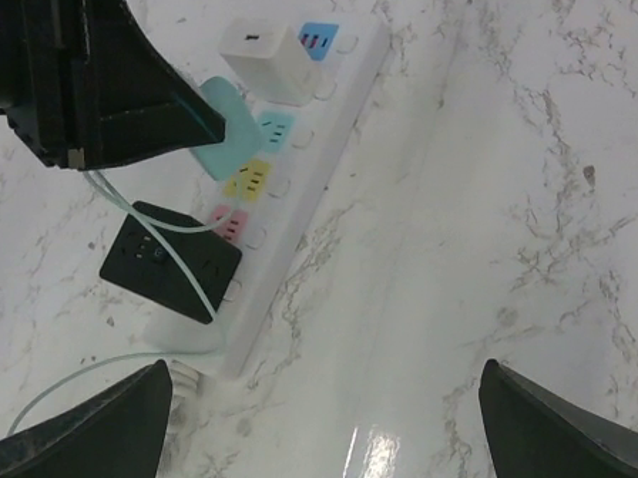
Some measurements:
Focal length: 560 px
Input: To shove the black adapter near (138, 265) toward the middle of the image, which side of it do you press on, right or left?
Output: Left.
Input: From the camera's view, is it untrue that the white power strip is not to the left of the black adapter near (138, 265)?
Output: No.
